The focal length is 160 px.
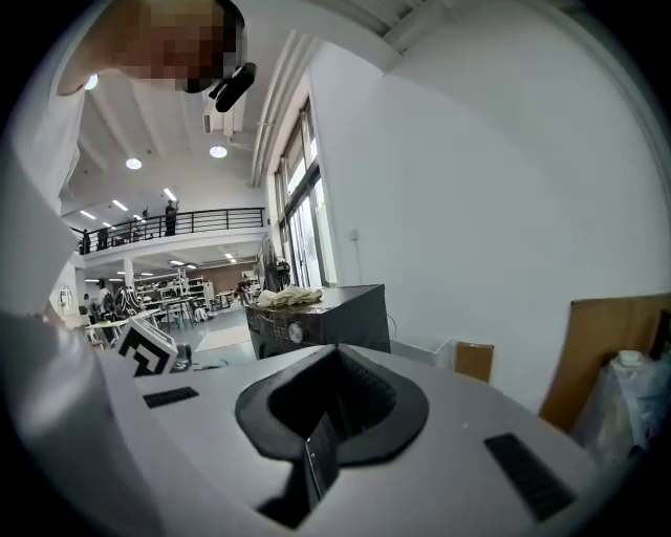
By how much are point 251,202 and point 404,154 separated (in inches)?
223.06

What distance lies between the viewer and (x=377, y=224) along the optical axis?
3.661ft

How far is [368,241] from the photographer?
1.22 metres

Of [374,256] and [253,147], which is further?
[253,147]

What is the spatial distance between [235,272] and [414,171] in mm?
6621

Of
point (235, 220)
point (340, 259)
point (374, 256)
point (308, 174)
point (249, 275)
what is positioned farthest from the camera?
point (249, 275)

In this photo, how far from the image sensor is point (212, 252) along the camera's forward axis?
4.85 m

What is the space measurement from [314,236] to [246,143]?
13.830 ft

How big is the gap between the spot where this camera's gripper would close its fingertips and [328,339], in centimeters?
36.7

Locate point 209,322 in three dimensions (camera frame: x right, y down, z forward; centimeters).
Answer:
(-343.7, 150.5, 342.4)

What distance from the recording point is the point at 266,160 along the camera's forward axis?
4.15m

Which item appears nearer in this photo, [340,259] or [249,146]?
[340,259]

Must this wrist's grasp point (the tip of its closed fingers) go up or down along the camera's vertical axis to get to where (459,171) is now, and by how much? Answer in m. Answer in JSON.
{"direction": "up", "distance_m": 0.511}

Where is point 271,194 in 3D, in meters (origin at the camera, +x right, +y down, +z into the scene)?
(-2.115, -2.255, 4.549)

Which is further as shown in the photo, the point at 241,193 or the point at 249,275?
the point at 249,275

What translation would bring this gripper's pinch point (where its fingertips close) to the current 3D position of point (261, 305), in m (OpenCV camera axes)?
(-0.342, 0.128, 0.566)

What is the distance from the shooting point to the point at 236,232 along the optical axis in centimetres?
469.8

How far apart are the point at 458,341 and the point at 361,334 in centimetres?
60.1

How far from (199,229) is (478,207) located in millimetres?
6333

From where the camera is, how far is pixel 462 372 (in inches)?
24.86

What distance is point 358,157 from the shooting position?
115.6 cm

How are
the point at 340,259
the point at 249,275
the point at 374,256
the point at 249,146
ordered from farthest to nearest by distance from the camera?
1. the point at 249,275
2. the point at 249,146
3. the point at 340,259
4. the point at 374,256

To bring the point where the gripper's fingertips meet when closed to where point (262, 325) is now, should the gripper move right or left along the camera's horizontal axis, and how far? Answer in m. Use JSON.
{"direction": "left", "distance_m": 0.320}

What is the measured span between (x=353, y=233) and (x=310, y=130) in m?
2.66

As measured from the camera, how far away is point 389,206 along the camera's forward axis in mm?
999

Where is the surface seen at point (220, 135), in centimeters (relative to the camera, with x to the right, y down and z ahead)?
(-348.6, -386.9, 326.4)

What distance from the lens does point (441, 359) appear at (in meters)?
0.64
